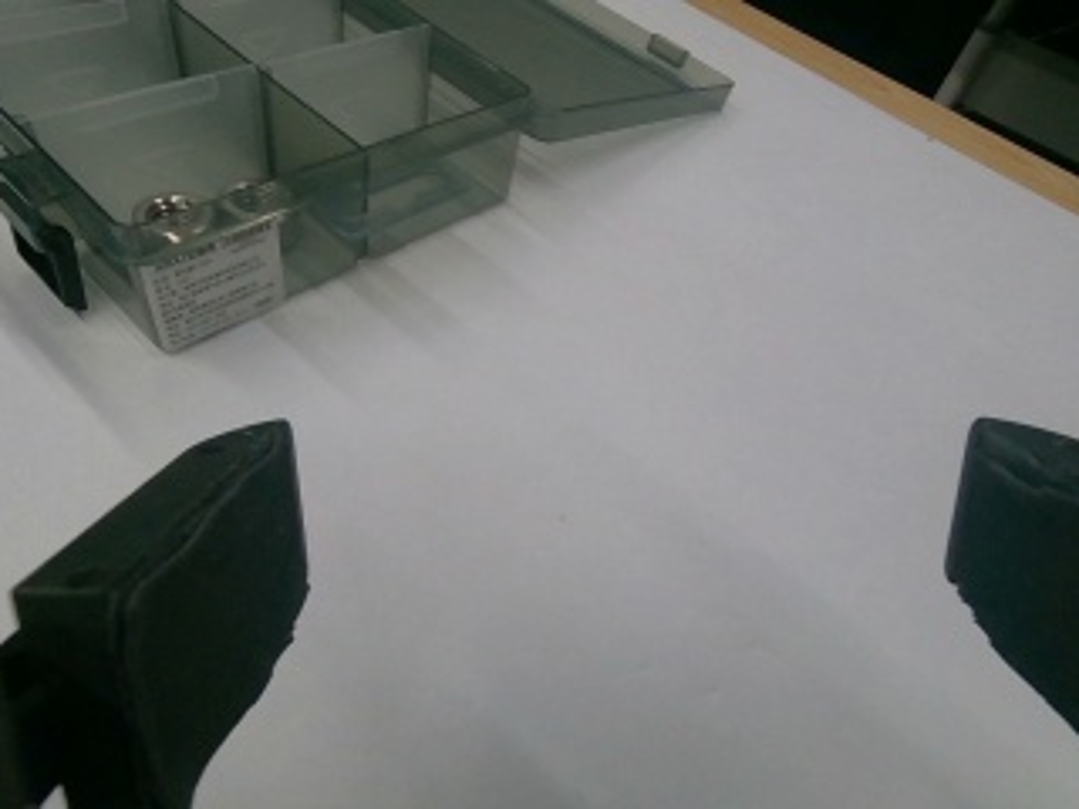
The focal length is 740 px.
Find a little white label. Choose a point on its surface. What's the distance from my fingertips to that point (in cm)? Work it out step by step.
Where the fingertips would meet: at (616, 447), depth ≈ 11.2 cm
Little white label: at (220, 284), depth ≈ 18.2 cm
Ahead = object depth - fingertip depth = 18.2 - 11.2 = 7.0 cm
Right of the fingertips ≈ -9.3 cm
Down from the fingertips ≈ -3.6 cm
Total distance = sqrt(ahead^2 + right^2 + down^2) = sqrt(7.0^2 + (-9.3)^2 + (-3.6)^2) = 12.2 cm
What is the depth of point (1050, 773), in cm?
16.2
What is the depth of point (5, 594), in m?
0.14
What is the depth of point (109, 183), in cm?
19.3
